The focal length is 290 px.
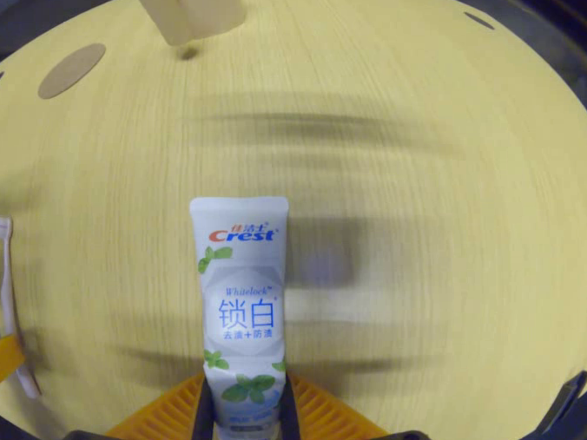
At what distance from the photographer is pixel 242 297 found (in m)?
0.110

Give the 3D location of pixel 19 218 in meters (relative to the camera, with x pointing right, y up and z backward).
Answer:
(-0.206, 0.017, -0.146)

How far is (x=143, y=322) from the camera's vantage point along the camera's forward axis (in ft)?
0.435

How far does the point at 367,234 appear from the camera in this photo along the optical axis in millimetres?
142

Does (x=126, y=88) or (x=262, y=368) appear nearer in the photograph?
(x=262, y=368)

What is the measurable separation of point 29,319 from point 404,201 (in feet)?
0.873

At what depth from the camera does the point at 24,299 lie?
0.434 feet

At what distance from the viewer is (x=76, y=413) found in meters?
0.115

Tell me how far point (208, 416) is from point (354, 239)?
11.7 centimetres

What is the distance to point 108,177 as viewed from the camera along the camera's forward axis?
0.151 m

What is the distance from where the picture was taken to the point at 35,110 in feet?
0.557

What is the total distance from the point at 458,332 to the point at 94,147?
264mm

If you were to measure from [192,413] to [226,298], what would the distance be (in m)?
0.057

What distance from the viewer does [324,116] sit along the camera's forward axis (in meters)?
0.158

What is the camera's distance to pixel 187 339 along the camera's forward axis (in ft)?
0.432

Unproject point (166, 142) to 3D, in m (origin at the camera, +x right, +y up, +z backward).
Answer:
(-0.072, 0.056, -0.154)

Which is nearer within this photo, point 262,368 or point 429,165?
point 262,368

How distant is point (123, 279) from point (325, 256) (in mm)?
112

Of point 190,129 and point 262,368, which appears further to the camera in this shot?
point 190,129

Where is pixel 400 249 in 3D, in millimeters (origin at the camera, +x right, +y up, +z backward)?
(56, -15, -141)

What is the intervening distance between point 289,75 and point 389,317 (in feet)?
0.557
